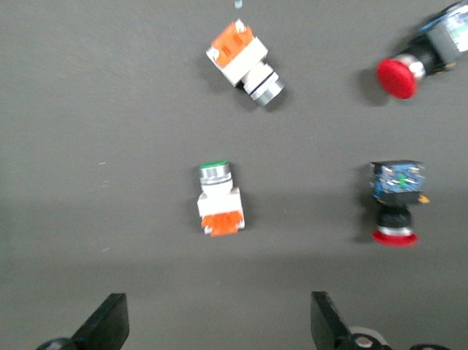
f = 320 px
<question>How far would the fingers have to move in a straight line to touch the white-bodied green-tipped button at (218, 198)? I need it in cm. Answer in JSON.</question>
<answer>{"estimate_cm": 12.5}</answer>
